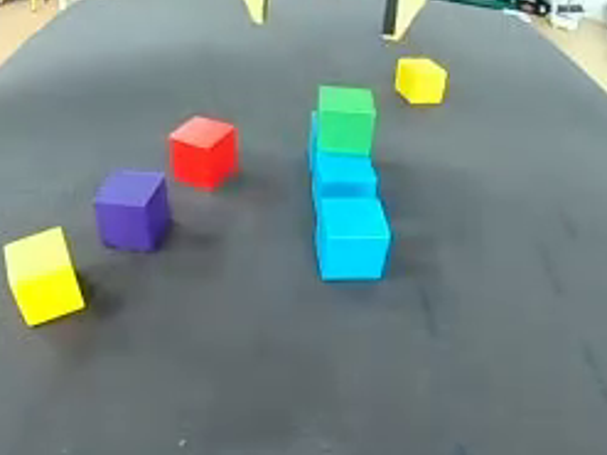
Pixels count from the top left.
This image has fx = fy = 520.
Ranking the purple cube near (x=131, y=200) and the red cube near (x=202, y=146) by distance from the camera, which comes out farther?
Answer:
the red cube
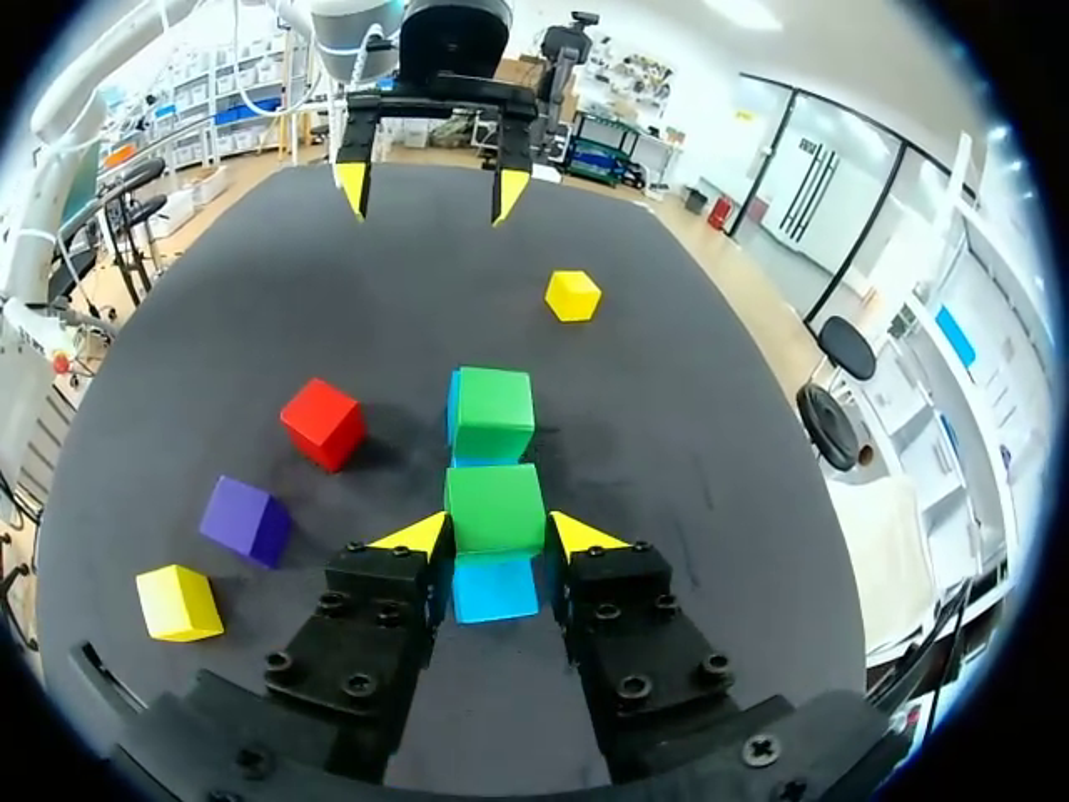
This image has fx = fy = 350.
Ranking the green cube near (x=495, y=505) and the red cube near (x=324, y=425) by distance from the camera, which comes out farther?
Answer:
the red cube
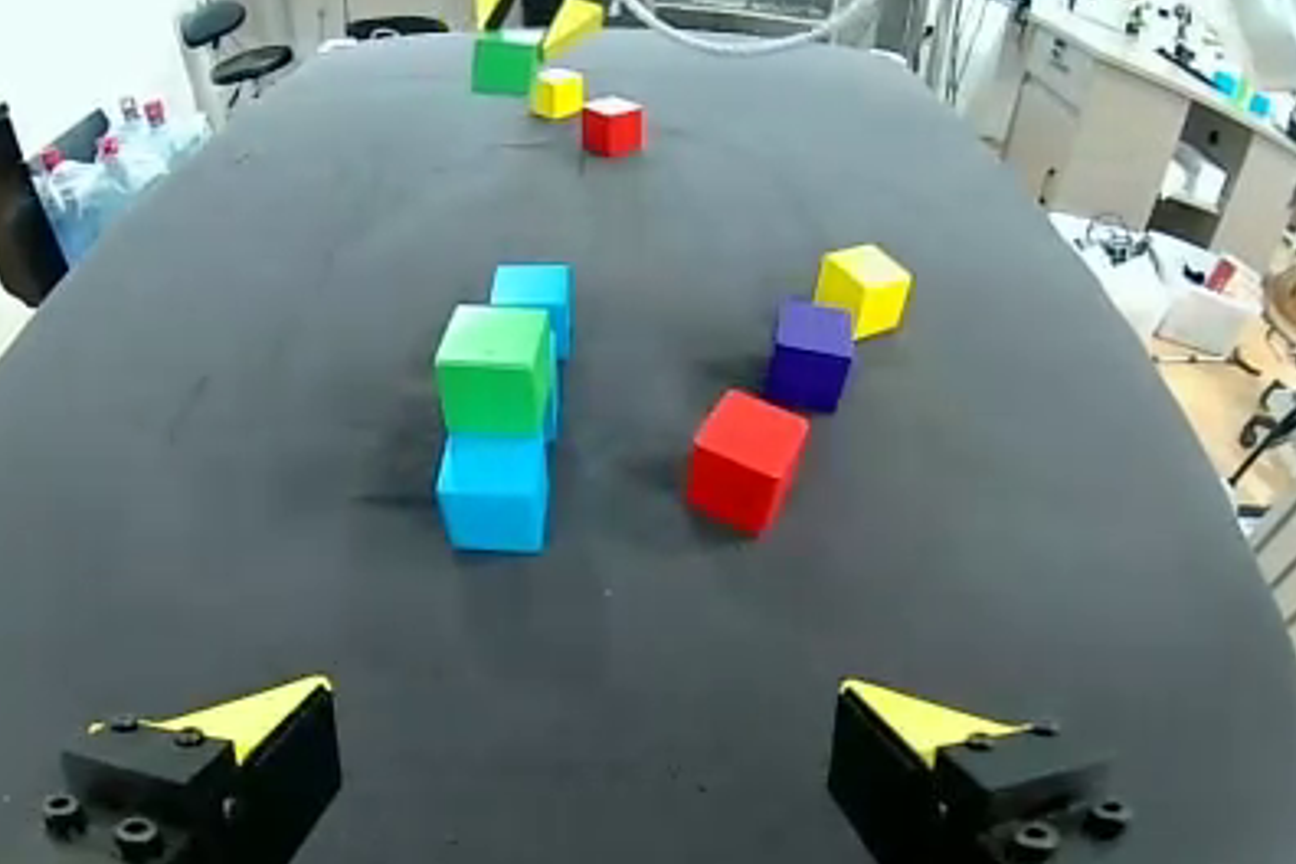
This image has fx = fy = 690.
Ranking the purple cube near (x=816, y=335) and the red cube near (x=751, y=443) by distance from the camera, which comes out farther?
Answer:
the purple cube
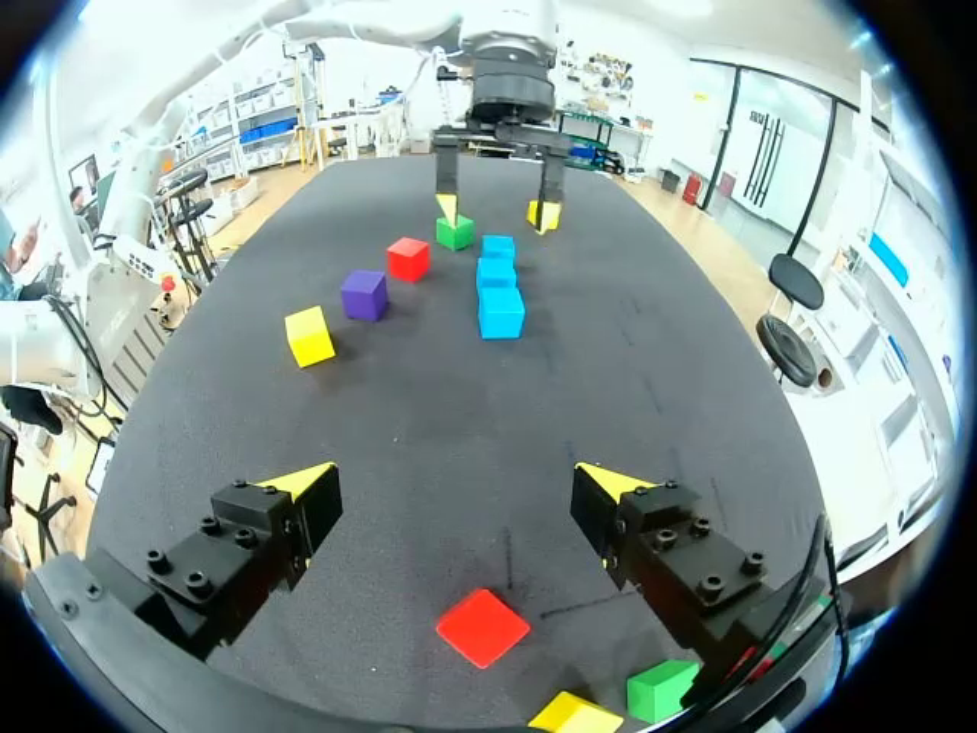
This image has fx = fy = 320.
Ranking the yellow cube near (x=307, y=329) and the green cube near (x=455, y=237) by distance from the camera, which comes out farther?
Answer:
the green cube
